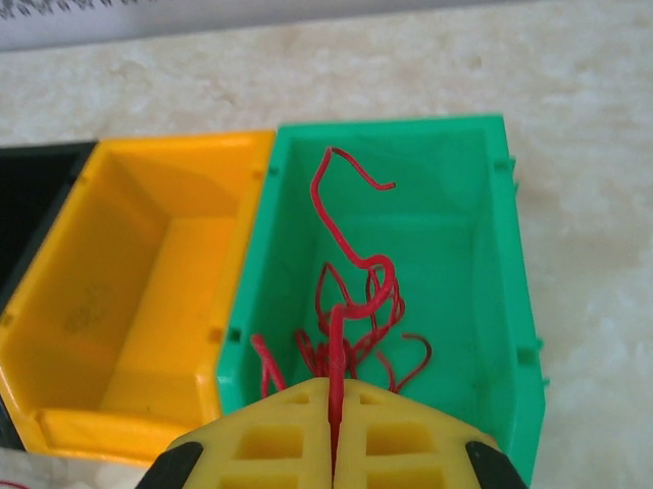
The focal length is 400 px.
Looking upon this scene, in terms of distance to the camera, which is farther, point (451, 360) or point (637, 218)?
point (637, 218)

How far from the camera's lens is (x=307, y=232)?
0.821 feet

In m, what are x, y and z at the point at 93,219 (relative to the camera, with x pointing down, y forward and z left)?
(-0.018, 0.250, 0.146)

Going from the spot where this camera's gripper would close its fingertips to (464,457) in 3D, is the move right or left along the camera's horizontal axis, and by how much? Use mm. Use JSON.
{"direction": "right", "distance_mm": 20}

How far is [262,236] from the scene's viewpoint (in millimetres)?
196

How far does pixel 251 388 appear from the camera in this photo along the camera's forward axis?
0.174 meters

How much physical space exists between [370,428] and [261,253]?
0.130 meters

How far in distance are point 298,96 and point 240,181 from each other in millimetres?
131

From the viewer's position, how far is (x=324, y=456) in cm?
6.1

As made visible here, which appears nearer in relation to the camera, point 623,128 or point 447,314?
point 447,314

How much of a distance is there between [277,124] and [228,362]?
0.784 ft

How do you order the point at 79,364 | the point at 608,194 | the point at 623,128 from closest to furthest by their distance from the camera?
the point at 79,364
the point at 608,194
the point at 623,128

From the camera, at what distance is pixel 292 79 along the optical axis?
374 mm

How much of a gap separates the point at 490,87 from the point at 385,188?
0.505 feet

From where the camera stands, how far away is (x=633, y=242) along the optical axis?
233 millimetres

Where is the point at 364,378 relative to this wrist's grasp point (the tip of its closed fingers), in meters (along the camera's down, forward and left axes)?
(0.037, 0.129, -0.020)

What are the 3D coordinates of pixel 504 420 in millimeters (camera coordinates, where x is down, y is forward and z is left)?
(64, 148, -66)

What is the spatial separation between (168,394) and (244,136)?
162mm

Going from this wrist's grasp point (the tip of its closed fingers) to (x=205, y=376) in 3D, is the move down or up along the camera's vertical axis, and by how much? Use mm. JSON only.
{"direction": "down", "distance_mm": 19}

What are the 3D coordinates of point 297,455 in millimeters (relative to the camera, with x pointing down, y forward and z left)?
(35, 68, 5)

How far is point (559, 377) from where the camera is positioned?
0.675ft

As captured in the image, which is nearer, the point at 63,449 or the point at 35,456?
the point at 63,449

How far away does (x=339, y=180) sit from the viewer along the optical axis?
251mm

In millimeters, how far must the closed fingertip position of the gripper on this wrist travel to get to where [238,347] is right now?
83

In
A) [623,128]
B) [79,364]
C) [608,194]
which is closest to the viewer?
[79,364]

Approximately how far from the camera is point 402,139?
0.218 meters

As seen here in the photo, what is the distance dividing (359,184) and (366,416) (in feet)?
0.634
